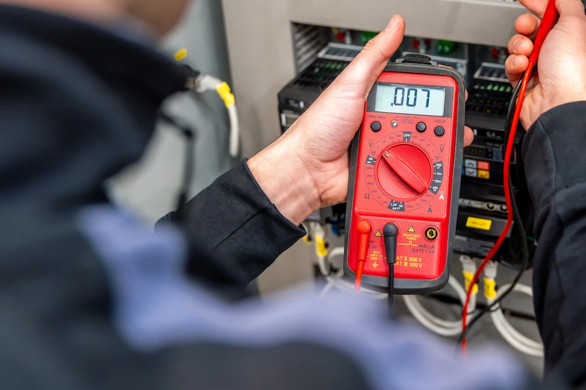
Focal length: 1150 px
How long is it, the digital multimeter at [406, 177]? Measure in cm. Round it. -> 17 cm
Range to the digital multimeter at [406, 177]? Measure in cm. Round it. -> 84 cm
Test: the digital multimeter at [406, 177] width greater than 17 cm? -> No
